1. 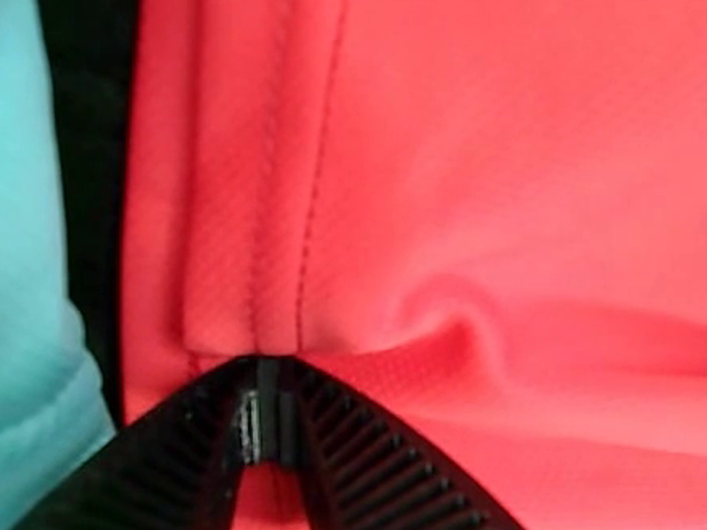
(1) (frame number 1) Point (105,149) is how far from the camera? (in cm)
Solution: 12.6 cm.
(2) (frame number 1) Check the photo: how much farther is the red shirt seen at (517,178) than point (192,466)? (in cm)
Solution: 3.4 cm.
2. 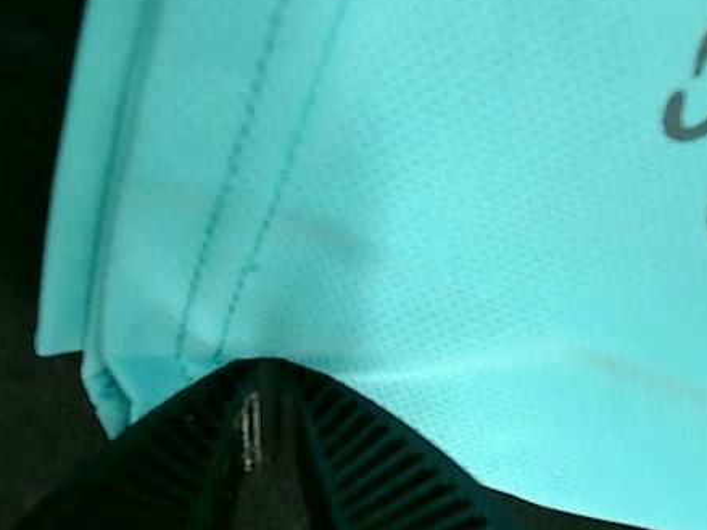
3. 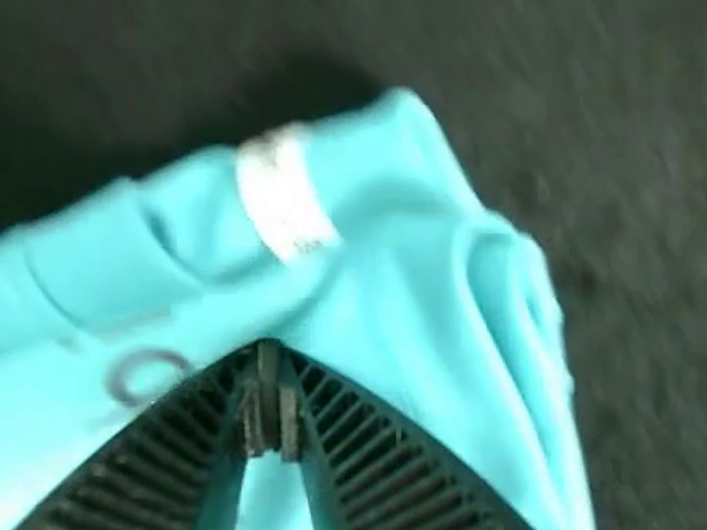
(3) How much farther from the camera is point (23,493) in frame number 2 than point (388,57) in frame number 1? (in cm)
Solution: 2.7 cm.
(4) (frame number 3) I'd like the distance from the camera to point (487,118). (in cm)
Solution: 15.7 cm.
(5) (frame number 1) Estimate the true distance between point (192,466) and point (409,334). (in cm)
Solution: 5.1 cm.
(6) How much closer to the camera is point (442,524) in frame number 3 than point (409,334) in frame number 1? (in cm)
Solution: 4.7 cm.
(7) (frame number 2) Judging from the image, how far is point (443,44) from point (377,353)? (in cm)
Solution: 5.3 cm.
